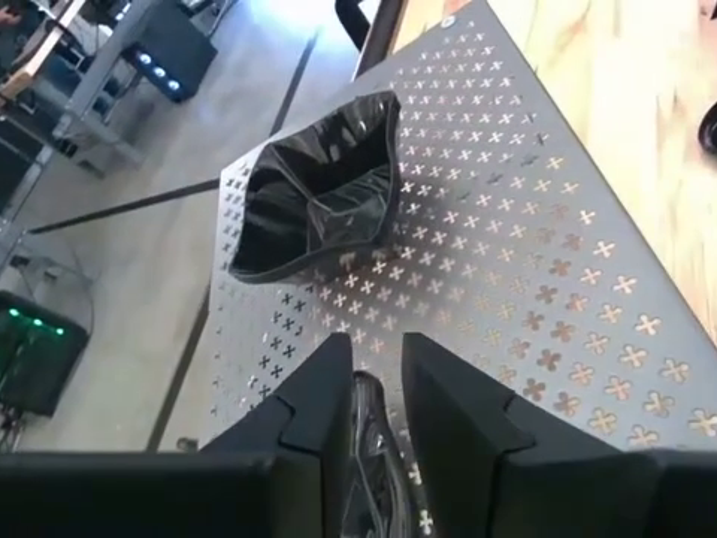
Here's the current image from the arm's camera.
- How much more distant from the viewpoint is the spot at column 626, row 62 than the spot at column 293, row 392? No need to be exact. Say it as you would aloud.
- Thirty-one centimetres.
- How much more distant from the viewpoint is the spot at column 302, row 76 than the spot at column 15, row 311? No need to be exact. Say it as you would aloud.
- Forty-four centimetres.
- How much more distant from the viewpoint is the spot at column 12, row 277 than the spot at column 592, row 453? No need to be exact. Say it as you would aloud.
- Two hundred forty-nine centimetres.
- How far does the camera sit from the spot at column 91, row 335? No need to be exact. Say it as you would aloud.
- Two hundred forty-three centimetres.
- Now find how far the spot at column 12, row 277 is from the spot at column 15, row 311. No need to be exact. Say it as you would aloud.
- Fifty-one centimetres.
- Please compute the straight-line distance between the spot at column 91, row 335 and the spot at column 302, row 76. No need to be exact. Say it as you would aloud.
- One hundred seventy-seven centimetres.
